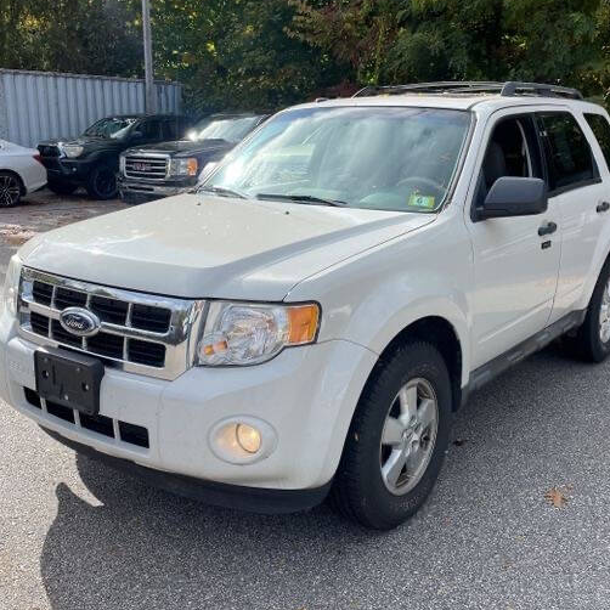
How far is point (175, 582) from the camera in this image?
9.46 feet

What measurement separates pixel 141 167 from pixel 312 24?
5.68 metres

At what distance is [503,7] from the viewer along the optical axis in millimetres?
12676

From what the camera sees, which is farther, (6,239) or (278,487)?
(6,239)

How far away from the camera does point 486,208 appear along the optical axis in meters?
3.54

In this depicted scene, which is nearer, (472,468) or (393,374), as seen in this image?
(393,374)

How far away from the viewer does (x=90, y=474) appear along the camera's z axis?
3684mm

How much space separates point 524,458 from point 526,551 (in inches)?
35.6

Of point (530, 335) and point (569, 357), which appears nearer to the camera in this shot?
point (530, 335)

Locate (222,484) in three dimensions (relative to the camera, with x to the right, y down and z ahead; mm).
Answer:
(-296, 647, 2718)

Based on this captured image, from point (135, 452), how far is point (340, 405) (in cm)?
78

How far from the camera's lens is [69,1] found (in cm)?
2282

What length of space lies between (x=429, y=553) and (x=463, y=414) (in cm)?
156

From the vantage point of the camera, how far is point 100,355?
2.88 m

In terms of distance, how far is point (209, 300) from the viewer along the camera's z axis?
2.68 m

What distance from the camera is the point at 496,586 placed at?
286cm

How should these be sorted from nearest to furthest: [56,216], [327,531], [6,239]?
[327,531]
[6,239]
[56,216]

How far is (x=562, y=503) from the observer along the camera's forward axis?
348 cm

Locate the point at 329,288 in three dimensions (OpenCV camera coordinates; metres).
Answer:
(0.09, -0.06, 2.73)

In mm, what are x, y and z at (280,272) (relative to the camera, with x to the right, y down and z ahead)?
(-92, -119, 2774)

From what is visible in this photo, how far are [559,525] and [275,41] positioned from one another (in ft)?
57.0

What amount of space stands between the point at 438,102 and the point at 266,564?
2.55m

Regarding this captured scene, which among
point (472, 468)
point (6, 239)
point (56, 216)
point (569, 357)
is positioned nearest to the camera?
point (472, 468)
